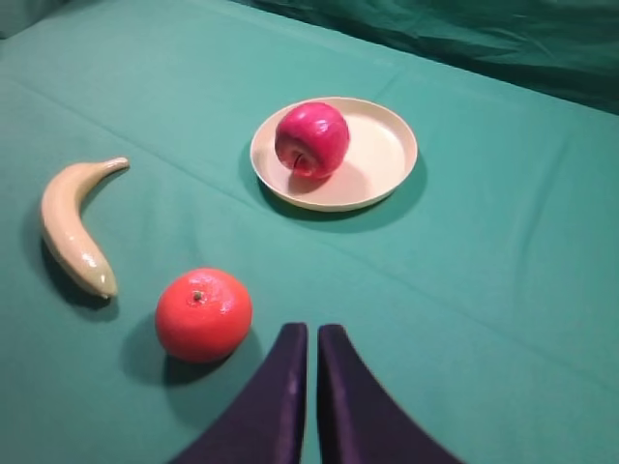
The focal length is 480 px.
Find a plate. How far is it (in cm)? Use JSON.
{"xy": [381, 155], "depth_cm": 54.7}
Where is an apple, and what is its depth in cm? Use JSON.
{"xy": [312, 134], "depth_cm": 46.7}
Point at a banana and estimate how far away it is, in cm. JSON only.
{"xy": [68, 239], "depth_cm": 44.5}
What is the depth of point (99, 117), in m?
0.628
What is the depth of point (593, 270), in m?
0.437
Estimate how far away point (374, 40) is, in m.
0.751
